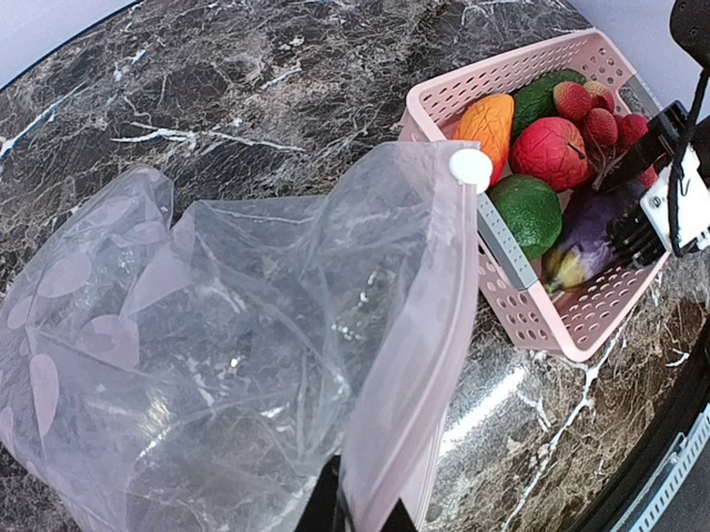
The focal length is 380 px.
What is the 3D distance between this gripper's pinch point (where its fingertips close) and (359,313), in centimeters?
17.8

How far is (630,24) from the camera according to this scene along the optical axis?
0.403 metres

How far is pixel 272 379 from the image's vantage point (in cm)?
25.4

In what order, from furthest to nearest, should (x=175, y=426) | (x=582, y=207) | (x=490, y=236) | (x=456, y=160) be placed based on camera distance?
(x=582, y=207)
(x=175, y=426)
(x=490, y=236)
(x=456, y=160)

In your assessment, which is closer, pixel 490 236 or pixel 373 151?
pixel 490 236

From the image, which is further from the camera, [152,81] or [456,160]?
[152,81]

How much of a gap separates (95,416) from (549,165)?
1.319 feet

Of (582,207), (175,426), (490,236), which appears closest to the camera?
(490,236)

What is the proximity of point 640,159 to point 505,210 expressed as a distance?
0.112 m

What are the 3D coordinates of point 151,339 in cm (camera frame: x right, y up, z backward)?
(-13.9, -5.2, -24.5)

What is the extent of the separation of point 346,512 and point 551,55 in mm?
394

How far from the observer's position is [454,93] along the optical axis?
25.7 cm

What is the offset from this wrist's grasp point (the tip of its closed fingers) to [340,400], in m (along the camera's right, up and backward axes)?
(-0.007, -0.038, -0.160)

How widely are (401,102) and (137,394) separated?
32.4cm

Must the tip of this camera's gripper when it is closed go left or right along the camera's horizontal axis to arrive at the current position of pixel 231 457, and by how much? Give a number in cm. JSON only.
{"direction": "left", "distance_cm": 8.4}

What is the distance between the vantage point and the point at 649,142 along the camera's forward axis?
0.198 metres

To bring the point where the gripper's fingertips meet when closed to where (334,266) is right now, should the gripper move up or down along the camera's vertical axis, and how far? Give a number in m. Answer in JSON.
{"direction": "up", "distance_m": 0.055}

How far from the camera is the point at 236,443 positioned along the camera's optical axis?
9.56 inches

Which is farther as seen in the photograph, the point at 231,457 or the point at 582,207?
the point at 582,207

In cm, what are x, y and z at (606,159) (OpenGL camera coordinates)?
(23.1, 9.6, -27.4)

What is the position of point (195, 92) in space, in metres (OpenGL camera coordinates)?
(-0.133, 0.155, -0.294)

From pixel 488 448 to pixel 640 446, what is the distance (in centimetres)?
20.2

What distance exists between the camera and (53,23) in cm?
27.3

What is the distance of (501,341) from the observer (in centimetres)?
28.6

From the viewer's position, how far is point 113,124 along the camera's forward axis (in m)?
0.277

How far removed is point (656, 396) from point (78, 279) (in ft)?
1.835

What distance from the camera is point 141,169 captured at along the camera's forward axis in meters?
0.273
